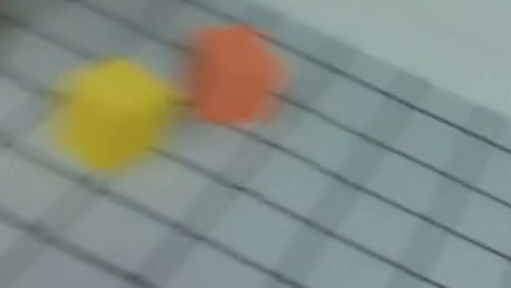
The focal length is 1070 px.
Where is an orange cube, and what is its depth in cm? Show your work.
Position in the image: (234, 72)
Edges: (236, 25), (236, 122)
Size in the image = 122 - 25 = 97 px
Physical size: about 4.8 cm
Distance = focal length * physical size / size in the image = 1070 * 4.8 / 97 = 52.9 cm
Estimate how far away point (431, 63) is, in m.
0.613
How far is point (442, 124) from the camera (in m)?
0.582
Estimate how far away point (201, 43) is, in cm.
51.7
